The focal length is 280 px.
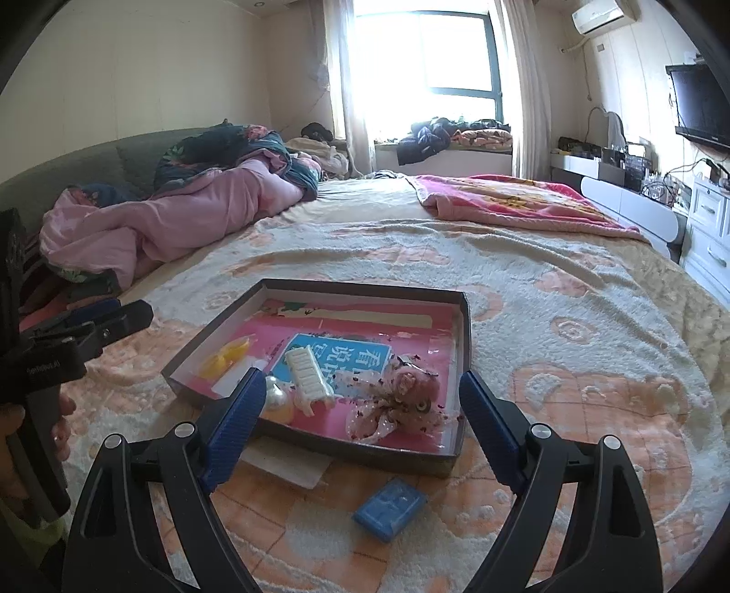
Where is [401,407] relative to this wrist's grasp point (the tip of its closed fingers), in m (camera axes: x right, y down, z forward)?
(0.030, 0.050, 0.082)

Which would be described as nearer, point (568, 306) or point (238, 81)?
point (568, 306)

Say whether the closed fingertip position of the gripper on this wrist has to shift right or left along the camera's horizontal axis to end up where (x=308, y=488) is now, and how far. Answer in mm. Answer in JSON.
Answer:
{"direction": "left", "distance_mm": 39}

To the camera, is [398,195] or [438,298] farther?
[398,195]

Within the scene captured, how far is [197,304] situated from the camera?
463 millimetres

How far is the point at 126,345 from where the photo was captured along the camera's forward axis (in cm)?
35.7

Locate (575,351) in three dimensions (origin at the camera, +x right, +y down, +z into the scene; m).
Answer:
(0.255, 0.062, 0.258)

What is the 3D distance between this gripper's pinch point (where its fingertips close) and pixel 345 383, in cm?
11.0

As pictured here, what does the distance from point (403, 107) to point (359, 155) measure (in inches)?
36.85

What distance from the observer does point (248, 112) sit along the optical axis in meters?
2.109

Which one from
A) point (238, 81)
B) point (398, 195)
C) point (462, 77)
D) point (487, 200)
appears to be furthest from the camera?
point (462, 77)

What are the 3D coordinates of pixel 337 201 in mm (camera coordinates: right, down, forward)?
(-98, -399, 1095)

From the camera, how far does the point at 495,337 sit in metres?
0.312

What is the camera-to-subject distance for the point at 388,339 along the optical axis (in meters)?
0.328

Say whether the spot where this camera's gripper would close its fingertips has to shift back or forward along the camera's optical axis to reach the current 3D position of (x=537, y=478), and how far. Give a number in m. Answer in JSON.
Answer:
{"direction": "back", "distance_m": 0.080}

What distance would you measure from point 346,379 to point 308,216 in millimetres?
784

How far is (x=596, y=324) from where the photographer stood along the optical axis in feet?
0.947

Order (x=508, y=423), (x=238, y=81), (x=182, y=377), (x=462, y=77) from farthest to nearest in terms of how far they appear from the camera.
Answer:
(x=462, y=77)
(x=238, y=81)
(x=182, y=377)
(x=508, y=423)

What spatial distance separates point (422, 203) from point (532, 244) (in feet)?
1.434

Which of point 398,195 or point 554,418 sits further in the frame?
point 398,195

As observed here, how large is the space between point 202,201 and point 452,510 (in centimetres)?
91.3

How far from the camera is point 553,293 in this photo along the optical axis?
371 millimetres

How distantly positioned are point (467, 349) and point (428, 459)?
0.121 metres

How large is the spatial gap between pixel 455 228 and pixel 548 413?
0.509 m

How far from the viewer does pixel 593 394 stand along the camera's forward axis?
0.659 ft

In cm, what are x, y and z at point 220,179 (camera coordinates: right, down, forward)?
(-46.9, -39.9, 78.2)

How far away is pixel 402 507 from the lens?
14.0cm
